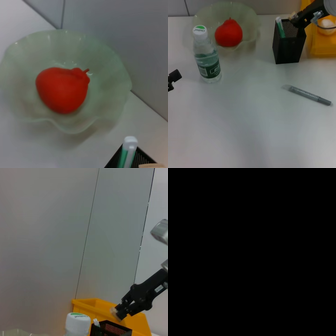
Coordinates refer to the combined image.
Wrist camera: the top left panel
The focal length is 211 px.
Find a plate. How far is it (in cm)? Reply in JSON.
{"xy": [118, 70], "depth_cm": 39.3}
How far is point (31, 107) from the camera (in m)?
0.353
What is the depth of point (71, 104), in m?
0.334
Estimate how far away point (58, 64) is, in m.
0.429
